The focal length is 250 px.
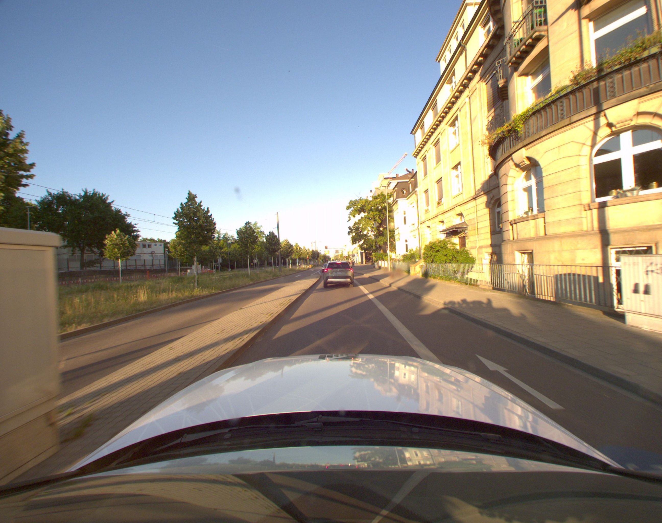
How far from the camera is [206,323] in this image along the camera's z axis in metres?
7.17

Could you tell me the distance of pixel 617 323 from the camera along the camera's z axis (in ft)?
16.1

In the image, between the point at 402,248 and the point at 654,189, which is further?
the point at 402,248

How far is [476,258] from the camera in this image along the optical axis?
51.4 feet

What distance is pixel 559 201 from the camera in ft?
26.8

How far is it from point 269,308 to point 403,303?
4739 millimetres

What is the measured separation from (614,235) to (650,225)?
651mm

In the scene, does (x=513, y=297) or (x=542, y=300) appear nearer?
(x=542, y=300)

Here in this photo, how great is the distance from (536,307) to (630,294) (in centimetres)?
215

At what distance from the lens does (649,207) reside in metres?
6.55

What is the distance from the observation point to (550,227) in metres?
8.44

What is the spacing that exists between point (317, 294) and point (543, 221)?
9.31m

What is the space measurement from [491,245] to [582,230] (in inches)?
330

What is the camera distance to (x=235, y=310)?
8.96m

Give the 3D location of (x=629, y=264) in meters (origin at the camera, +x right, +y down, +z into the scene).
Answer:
(5.56, 0.08, 4.68)

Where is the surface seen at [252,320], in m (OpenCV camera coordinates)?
(-2.18, 1.56, 6.46)

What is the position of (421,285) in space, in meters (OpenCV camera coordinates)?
(4.84, 1.39, 13.91)

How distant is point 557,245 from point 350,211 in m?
37.5

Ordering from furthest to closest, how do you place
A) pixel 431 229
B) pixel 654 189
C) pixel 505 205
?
pixel 431 229
pixel 505 205
pixel 654 189

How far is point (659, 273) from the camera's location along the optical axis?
4267 millimetres

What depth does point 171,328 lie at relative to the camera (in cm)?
678

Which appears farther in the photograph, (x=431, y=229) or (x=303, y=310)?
(x=431, y=229)

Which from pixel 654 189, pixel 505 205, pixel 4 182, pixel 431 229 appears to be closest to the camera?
pixel 4 182
